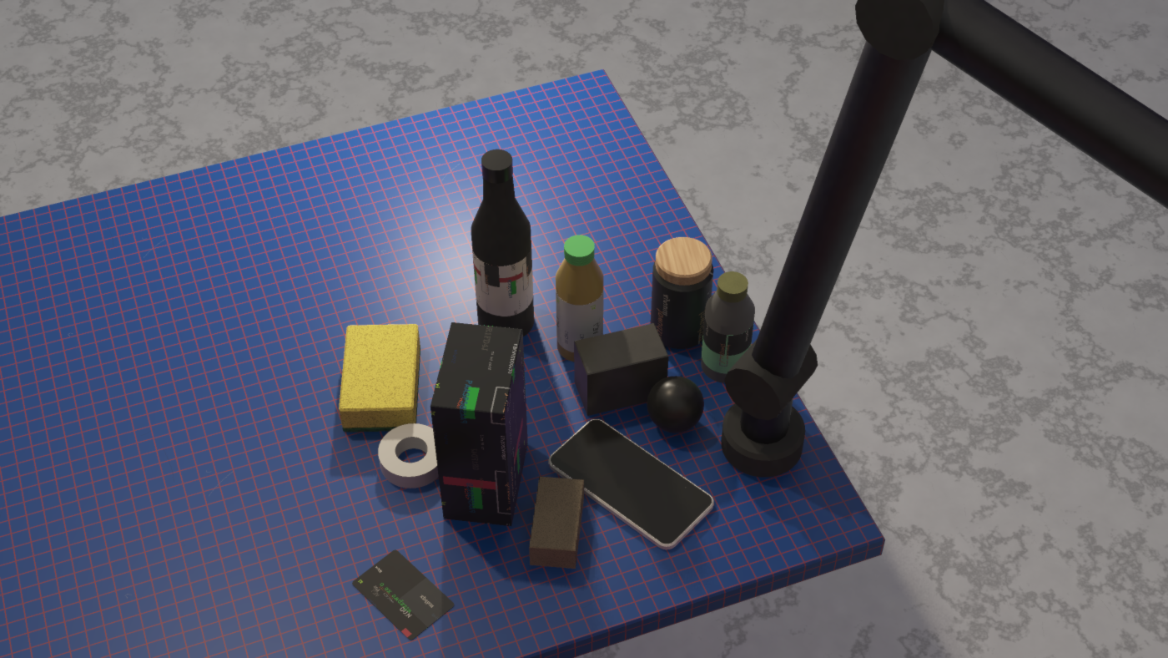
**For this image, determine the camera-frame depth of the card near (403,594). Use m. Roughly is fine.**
1.5 m

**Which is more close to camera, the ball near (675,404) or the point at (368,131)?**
the ball near (675,404)

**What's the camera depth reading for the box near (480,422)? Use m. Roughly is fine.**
1.4 m

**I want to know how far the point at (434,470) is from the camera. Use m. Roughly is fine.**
1.6 m

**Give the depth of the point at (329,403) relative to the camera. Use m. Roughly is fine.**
1.6 m

